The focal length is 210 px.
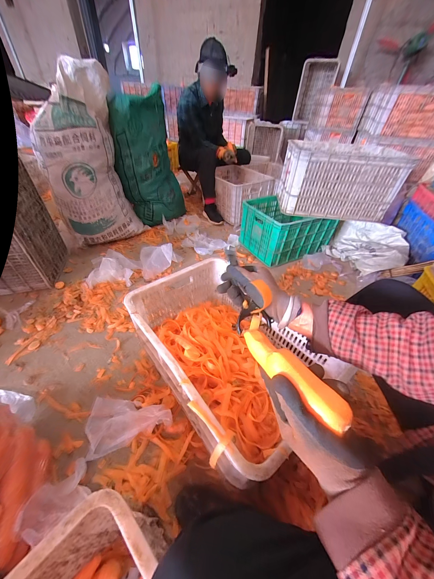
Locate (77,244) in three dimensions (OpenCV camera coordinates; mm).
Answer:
(-814, -259, 1221)

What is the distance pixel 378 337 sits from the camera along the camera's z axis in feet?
0.932

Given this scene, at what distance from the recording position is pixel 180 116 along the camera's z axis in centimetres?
153.4

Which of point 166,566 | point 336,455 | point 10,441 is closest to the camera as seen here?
point 166,566

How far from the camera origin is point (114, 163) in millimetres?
1201

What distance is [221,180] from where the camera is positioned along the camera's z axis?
1431 millimetres

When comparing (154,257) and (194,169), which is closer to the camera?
(154,257)

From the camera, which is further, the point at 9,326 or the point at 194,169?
the point at 194,169

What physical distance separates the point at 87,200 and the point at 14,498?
113.3cm

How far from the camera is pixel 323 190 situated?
99.3 cm

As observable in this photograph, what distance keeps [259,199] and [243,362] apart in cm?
101.4

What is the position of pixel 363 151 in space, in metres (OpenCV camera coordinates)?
(0.778, -0.733, 1.118)

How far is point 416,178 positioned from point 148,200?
190.9cm

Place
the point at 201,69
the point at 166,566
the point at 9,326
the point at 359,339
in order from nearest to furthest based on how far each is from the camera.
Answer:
the point at 166,566, the point at 359,339, the point at 9,326, the point at 201,69

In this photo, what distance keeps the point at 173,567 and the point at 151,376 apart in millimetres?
566

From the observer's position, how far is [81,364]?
72.3 centimetres

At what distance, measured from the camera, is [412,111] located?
53.09 inches

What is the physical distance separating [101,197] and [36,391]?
0.935 m

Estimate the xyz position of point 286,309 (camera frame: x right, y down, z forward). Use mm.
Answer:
(114, 33, 345)

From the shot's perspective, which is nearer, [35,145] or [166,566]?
[166,566]

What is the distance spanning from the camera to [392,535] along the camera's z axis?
0.576 feet

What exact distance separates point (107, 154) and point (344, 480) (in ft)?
4.734

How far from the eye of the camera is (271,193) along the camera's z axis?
1.539m
